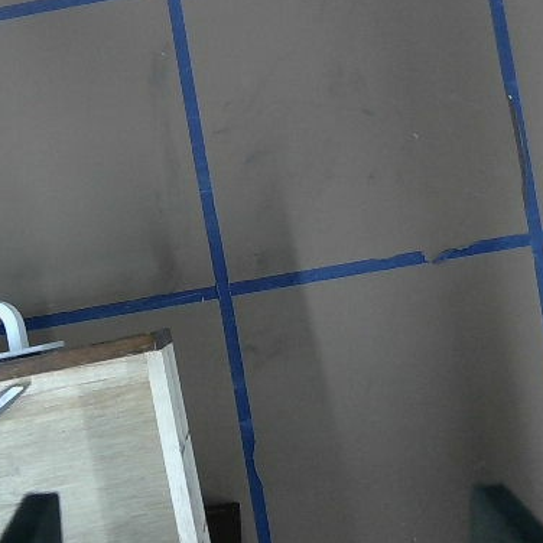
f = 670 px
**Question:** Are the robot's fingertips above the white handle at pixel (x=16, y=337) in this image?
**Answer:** no

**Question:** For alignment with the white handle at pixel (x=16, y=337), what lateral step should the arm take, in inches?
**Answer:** 4.7 in left

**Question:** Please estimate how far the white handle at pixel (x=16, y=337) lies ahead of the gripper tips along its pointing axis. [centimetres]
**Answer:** approximately 21.1 cm

